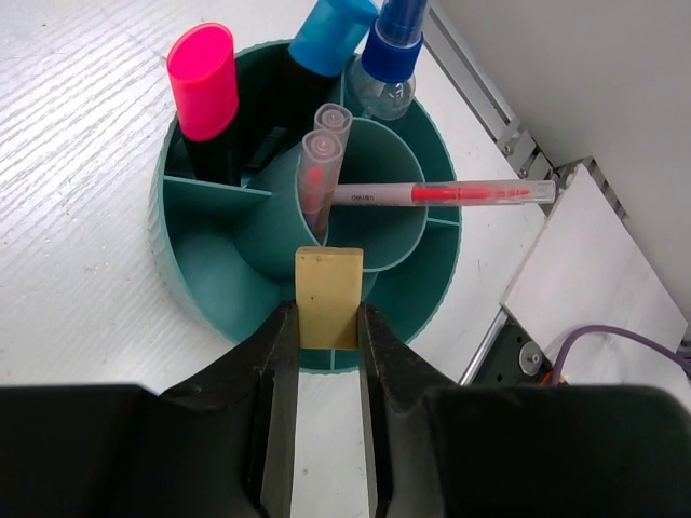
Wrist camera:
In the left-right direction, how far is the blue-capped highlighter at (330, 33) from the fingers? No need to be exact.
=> 1 mm left, more or less.
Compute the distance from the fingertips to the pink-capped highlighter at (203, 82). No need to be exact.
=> The pink-capped highlighter at (203, 82) is 85 mm away.
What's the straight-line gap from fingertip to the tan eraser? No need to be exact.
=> 12 mm from the fingertips.
